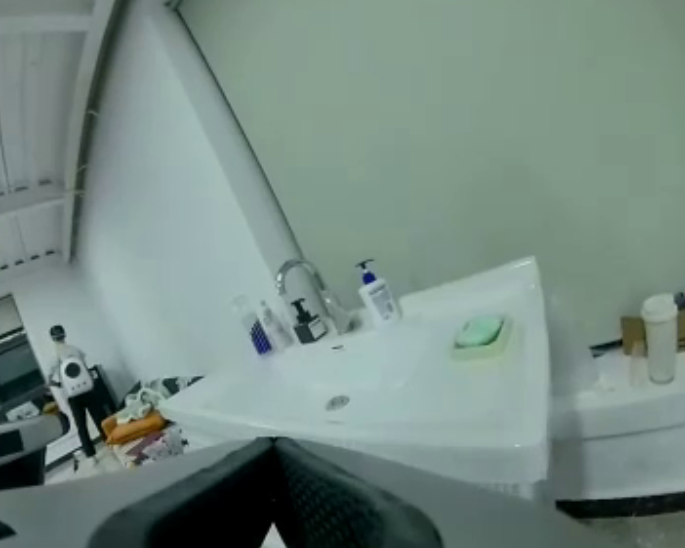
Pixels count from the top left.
distance from point <239, 88> to point <338, 463> (inches) = 52.2
Distance (point <373, 108>, point <520, 147>) (inches) = 16.4
point <465, 451>–point <510, 467> distance (inches) = 1.6
far object point <338, 463> vs point <239, 88> = point <239, 88>
